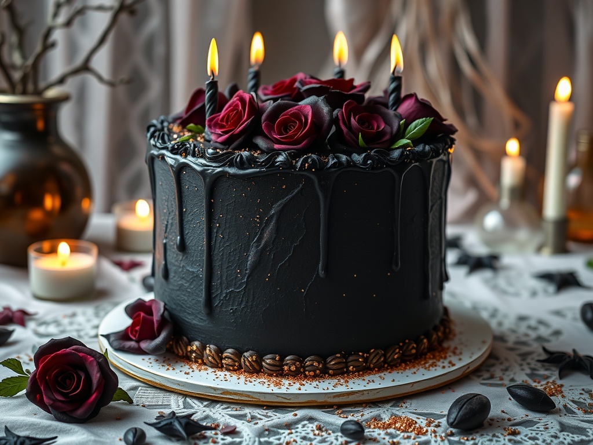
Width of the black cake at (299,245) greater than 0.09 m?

yep

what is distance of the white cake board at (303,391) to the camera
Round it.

0.72 m

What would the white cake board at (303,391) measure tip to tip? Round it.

0.24 m

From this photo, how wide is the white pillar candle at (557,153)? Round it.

0.02 m

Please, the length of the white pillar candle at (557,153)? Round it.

0.13 m

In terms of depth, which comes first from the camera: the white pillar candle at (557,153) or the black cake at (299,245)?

the black cake

